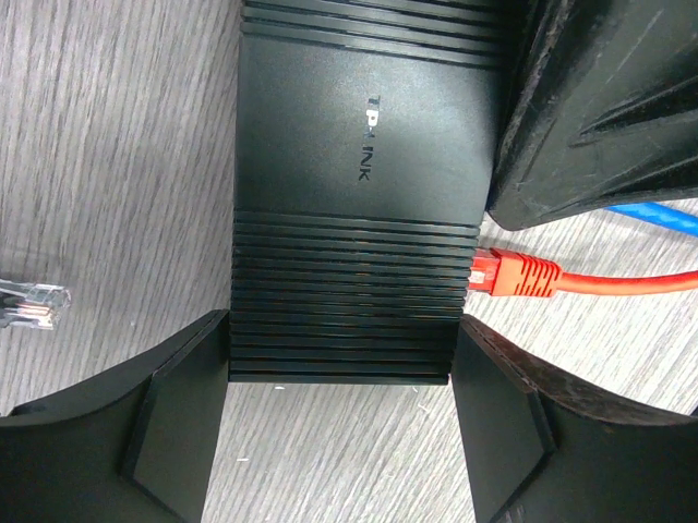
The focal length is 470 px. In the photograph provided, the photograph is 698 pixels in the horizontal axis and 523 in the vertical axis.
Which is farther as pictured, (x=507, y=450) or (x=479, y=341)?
(x=479, y=341)

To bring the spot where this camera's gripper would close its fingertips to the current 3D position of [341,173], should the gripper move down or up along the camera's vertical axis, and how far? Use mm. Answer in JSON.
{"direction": "up", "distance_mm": 40}

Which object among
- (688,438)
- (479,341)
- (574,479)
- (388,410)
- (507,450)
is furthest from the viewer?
(388,410)

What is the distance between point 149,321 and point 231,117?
70mm

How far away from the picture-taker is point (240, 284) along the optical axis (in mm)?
122

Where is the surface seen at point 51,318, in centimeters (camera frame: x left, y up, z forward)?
(8.2, -1.6, 12.8)

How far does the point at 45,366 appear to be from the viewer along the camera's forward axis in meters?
0.151

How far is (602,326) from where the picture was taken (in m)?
0.177

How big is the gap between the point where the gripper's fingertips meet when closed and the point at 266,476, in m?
0.077

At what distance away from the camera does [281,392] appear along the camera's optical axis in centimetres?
16.8

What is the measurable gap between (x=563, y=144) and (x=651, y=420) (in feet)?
0.206

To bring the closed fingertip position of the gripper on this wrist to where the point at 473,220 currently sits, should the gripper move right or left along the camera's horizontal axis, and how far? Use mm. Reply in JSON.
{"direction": "right", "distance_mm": 37}

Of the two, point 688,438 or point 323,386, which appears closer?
point 688,438

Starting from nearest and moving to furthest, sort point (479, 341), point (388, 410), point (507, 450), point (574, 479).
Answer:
point (574, 479) → point (507, 450) → point (479, 341) → point (388, 410)

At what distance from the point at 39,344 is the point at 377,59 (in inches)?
5.27

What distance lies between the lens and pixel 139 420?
80 millimetres

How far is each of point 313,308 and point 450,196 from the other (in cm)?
4.7

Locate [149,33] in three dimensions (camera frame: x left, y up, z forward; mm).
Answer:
(51, 59, 121)

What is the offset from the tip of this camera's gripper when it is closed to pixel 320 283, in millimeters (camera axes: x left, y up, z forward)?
(4, 13, -25)

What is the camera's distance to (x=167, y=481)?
0.093 m

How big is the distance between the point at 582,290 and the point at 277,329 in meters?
0.098

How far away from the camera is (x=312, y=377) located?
0.437 feet

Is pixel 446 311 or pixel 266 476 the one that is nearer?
pixel 446 311

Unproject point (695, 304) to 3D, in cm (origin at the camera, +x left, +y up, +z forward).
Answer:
(-13.2, -1.6, 17.9)

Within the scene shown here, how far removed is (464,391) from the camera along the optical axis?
12.5 centimetres

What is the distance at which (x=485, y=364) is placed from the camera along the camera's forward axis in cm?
10.6
